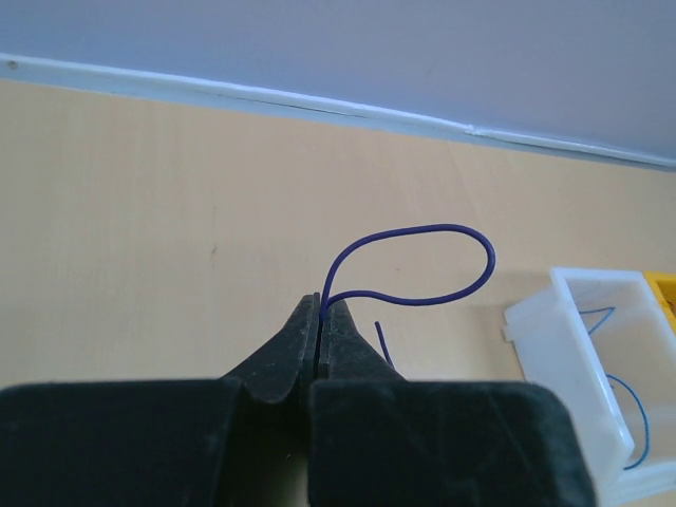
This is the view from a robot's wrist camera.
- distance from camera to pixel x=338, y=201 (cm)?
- 39.8 cm, roughly.
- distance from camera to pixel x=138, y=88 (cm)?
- 38.1 cm, roughly.
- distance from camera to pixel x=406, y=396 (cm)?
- 3.3 cm, roughly.
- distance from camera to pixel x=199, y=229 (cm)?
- 32.9 cm, roughly.
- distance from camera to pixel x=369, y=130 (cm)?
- 46.4 cm, roughly.
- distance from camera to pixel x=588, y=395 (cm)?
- 31.0 cm, roughly.
